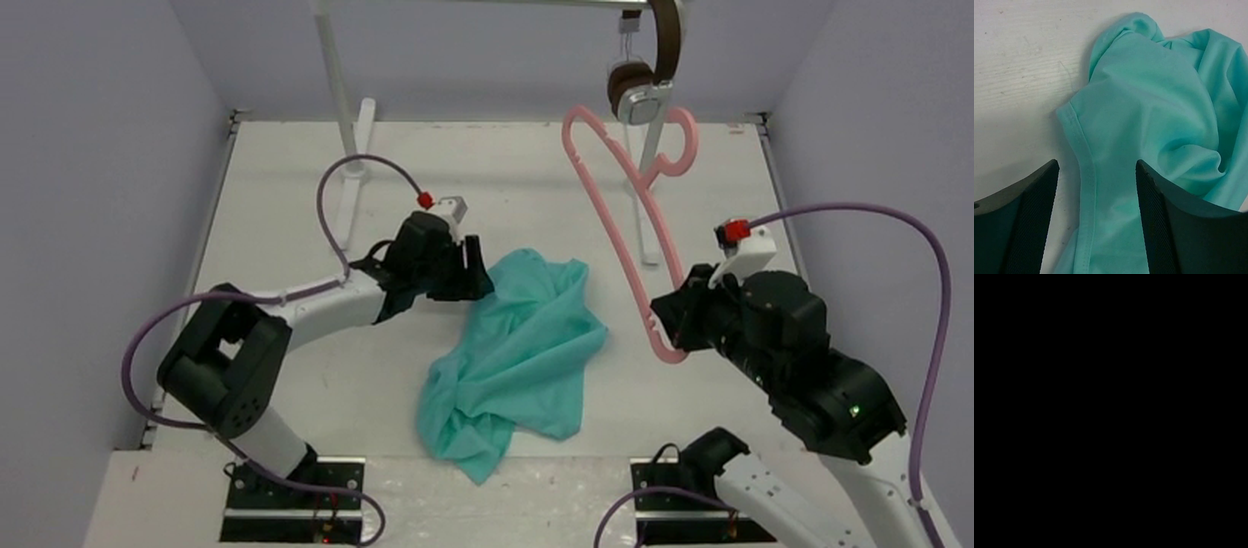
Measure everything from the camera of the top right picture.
1. The point at (1196, 203) is how far from the camera? (in m)
0.077 m
2. How far does the point at (1041, 24) lie from the point of view of this shot? (in m)
0.190 m
3. What's farther from the viewpoint: the point at (1048, 102) or the point at (1197, 68)?
The point at (1197, 68)
4. Give me the range from the camera to the point at (986, 47). (in m)
0.174 m
5. how far away is the point at (1196, 203) from the t-shirt at (1166, 114)
(in m)
0.119 m
6. Work out how far the point at (1100, 150) is from the camera's viewpoint. (in m)
0.180 m
